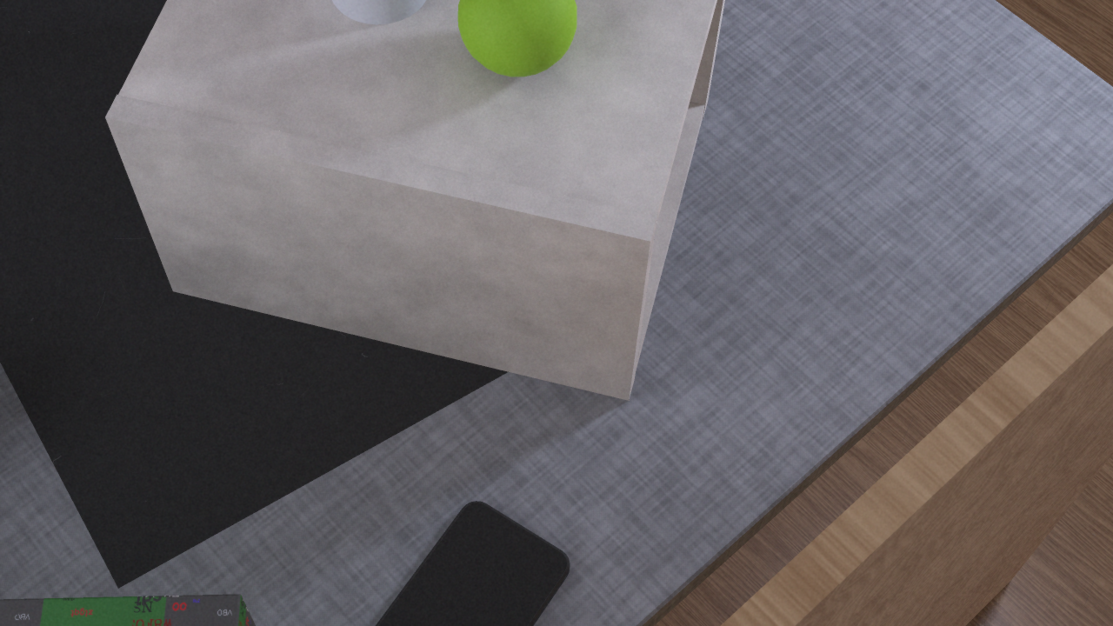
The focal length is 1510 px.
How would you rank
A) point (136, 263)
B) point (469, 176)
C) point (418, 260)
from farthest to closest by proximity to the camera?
point (136, 263) → point (418, 260) → point (469, 176)

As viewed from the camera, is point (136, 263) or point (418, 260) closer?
point (418, 260)

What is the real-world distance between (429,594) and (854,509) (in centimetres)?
34.3

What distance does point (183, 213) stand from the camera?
0.91 m

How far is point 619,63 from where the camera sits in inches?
34.20

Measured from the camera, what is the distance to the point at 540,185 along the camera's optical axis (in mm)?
825

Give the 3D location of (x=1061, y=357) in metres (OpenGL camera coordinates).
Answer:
(0.223, -0.020, -0.667)

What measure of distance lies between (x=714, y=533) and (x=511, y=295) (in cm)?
19.4

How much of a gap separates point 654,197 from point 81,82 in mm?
491

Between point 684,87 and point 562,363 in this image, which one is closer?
point 684,87

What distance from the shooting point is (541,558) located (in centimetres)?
90.8

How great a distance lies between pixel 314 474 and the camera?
941 millimetres

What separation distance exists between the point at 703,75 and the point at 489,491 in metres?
0.33

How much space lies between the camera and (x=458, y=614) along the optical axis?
0.89 meters

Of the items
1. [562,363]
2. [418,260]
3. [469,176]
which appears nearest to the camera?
[469,176]

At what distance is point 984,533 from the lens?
0.97m

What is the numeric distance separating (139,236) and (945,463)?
603 millimetres

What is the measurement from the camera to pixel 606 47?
875 mm

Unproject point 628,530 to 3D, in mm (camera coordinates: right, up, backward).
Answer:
(44, -134, -927)

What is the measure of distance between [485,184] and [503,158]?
2.0cm

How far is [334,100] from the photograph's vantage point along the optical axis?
0.85 meters

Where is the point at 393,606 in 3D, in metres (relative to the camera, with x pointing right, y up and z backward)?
(-0.096, -0.173, -0.891)
